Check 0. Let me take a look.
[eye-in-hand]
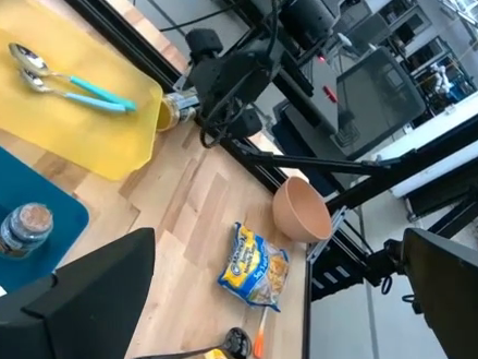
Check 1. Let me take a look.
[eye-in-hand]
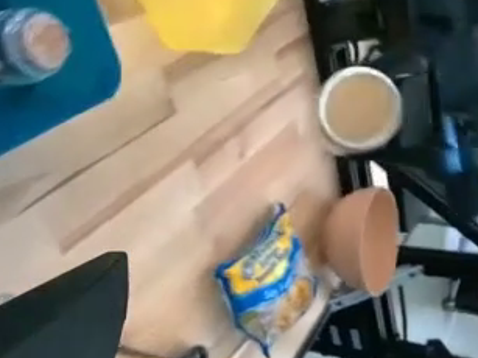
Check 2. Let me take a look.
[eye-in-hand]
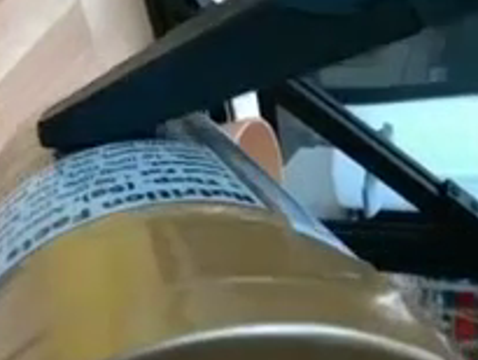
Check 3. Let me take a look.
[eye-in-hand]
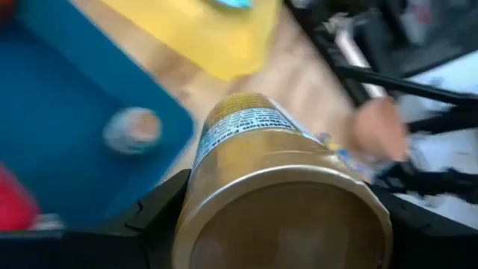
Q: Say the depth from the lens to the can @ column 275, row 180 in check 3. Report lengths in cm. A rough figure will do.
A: roughly 6 cm
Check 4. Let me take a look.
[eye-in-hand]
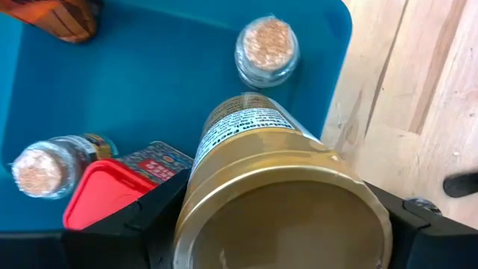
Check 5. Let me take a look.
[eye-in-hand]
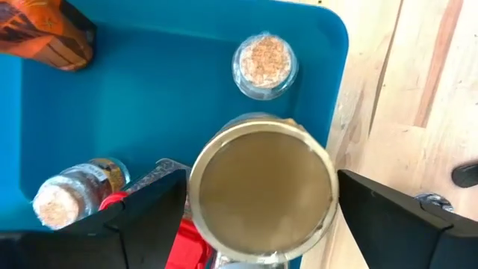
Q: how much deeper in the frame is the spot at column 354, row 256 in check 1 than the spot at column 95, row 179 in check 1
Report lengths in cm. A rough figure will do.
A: roughly 26 cm
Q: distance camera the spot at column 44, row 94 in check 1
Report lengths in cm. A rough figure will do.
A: roughly 33 cm
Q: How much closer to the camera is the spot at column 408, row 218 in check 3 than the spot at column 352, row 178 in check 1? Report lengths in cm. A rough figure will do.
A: 67 cm
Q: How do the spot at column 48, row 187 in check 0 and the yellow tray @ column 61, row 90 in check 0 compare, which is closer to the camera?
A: the spot at column 48, row 187 in check 0
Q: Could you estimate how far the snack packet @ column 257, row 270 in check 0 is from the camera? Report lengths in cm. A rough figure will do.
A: roughly 57 cm
